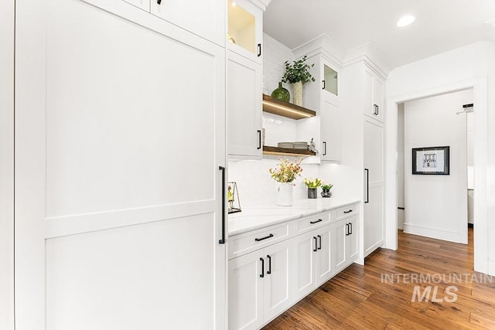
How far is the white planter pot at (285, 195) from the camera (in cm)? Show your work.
Edges: (285, 182), (284, 206)
True size ≈ 25.2 cm
Size in the image = √((285 - 284)² + (206 - 182)²) = 24 px
Focal length ≈ 230 px
Distance = focal length · true size / size in the image = 230 · 25.2 / 24 = 241.5 cm
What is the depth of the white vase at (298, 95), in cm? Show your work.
Edges: (297, 81), (297, 105)
True size ≈ 28.8 cm
Size in the image = 105 - 81 = 24 px
Distance = focal length · true size / size in the image = 230 · 28.8 / 24 = 276.0 cm
